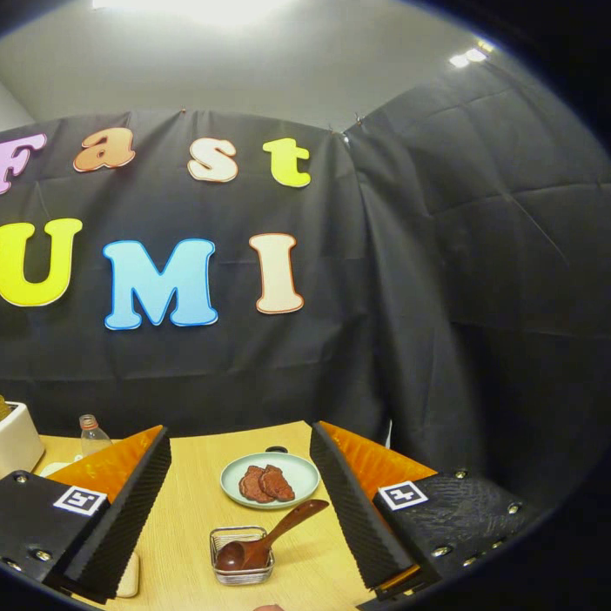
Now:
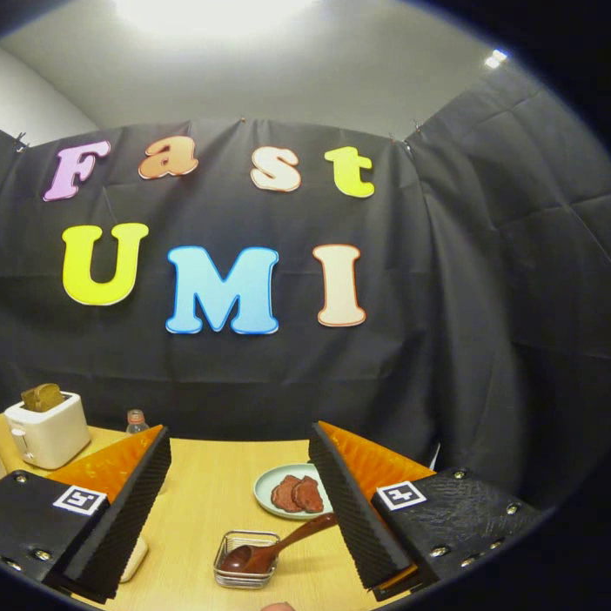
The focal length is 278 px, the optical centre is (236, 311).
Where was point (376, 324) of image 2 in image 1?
[314, 309]
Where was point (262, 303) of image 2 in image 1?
[200, 294]
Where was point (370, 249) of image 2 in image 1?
[305, 237]
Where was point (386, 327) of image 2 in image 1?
[324, 312]
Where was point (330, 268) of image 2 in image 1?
[266, 257]
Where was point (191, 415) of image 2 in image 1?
[138, 412]
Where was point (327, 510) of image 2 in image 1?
[301, 499]
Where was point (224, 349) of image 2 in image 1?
[164, 343]
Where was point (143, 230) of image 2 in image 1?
[76, 225]
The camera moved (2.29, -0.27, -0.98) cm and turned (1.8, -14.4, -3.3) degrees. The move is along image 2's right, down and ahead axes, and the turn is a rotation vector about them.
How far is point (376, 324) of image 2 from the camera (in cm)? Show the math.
In image 1: (314, 309)
Lens distortion: too large to triangulate
Depth by eye: about 84.3 cm
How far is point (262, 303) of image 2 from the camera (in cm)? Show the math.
In image 1: (200, 294)
Lens distortion: small
Corrected for the turn = (200, 294) rotated by (-1.8, 14.4, 3.3) degrees = (271, 303)
Parallax in x = 271 - 262 = 9 px, too small to triangulate
Depth by eye: about 87.3 cm
